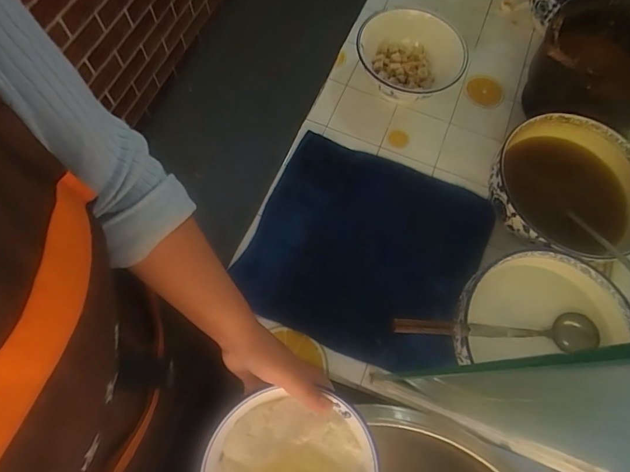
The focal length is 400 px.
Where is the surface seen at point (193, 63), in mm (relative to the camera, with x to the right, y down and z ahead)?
(-493, -701, 1635)

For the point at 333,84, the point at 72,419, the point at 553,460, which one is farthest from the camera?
the point at 333,84

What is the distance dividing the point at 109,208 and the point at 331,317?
342 mm

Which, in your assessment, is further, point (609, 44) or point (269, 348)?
point (609, 44)

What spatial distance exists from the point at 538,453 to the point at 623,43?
24.99 inches

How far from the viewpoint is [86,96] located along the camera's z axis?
311 millimetres

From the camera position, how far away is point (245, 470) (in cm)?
42.8

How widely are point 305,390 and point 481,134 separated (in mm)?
542

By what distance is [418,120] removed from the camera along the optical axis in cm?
71.5

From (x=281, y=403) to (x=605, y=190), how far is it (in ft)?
1.890

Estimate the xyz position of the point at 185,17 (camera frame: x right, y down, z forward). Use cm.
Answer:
(-48.2, -81.9, 150.1)

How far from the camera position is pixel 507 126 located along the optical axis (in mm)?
707

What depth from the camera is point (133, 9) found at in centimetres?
124.2

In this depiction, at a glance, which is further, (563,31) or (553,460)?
(563,31)

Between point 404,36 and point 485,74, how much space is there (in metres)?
0.178

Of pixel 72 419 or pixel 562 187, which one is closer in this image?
pixel 72 419

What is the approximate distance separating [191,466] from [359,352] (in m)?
0.320

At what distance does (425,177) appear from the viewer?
68.1 cm

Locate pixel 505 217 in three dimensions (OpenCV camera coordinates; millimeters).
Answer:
(274, -27, 573)

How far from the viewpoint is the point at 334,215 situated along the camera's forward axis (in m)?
0.645

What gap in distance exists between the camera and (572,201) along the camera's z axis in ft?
2.134

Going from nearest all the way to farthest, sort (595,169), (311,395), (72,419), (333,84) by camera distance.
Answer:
1. (72,419)
2. (311,395)
3. (595,169)
4. (333,84)

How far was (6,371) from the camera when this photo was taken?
0.208 metres
